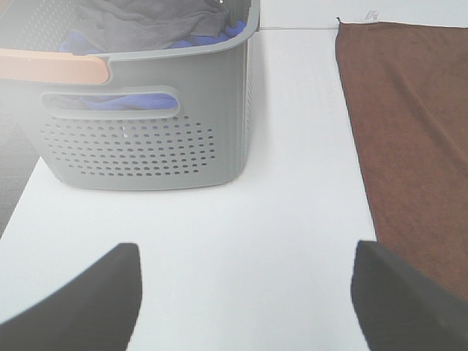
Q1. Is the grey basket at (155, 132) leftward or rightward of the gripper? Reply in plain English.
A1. The side of the gripper that the grey basket at (155, 132) is on is the left.

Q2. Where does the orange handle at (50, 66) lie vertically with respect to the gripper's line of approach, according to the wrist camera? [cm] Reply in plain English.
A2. The gripper's vertical error to the orange handle at (50, 66), expressed in its own frame, is 4.0 centimeters up.

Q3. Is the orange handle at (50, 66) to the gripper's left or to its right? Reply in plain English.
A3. To bring the tool in line with the orange handle at (50, 66), nudge it left.

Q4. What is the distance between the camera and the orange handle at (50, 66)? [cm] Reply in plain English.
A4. Relative to the camera, the orange handle at (50, 66) sits at a depth of 29.8 centimeters.

